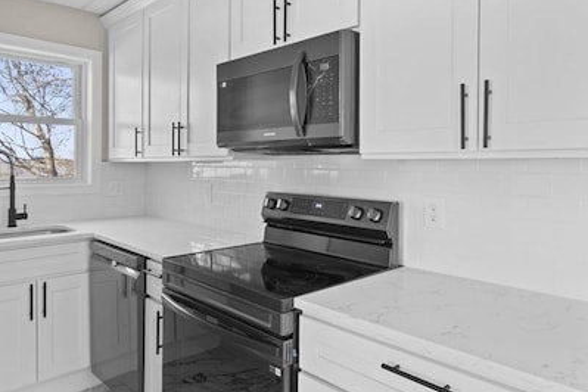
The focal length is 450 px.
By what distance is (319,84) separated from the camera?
166 centimetres

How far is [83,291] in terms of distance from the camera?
2.70 m

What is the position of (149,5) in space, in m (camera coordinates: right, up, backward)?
(-0.92, 1.21, -2.75)

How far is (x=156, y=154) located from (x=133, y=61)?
0.72 m

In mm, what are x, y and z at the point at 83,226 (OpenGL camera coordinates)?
(-1432, -199, -3026)

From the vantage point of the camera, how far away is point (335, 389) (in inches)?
52.3

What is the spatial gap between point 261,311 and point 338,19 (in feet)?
3.54

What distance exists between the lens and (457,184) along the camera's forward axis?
5.56 ft

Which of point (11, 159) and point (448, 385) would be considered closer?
point (448, 385)

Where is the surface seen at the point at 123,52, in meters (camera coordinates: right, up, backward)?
(-1.21, 1.02, -3.08)

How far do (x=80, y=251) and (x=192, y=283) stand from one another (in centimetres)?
125

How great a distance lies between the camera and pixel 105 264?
253 centimetres

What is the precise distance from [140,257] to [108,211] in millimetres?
1330

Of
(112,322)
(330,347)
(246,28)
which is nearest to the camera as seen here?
(330,347)

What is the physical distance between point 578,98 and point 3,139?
3.25 metres

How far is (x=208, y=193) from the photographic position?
2.91 meters

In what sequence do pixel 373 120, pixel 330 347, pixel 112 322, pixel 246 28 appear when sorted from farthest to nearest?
pixel 112 322 → pixel 246 28 → pixel 373 120 → pixel 330 347

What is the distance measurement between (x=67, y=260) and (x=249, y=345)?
1623 millimetres

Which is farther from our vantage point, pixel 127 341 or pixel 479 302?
pixel 127 341

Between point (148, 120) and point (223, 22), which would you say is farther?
point (148, 120)

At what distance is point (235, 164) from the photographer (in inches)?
104

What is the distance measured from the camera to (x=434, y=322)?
1.24 meters

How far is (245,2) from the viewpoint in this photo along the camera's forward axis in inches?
79.6
